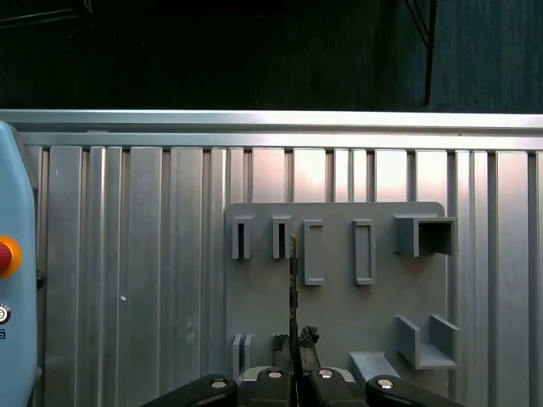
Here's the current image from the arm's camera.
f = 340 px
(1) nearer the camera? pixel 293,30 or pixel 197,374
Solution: pixel 197,374
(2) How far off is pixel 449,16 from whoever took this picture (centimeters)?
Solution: 115.9
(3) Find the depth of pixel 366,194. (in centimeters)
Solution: 32.5
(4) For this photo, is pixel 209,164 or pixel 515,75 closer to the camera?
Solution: pixel 209,164
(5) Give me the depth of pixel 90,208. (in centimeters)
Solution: 32.4
